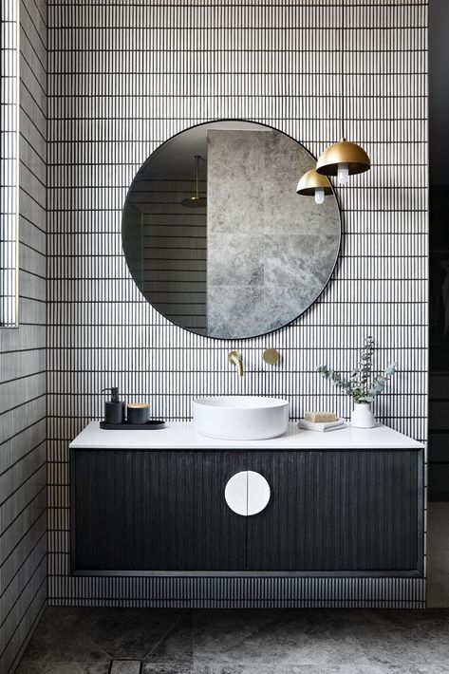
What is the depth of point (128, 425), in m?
2.441
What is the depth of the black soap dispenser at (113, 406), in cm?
246.3
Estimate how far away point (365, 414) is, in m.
2.521
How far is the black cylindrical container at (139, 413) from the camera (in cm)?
245.5
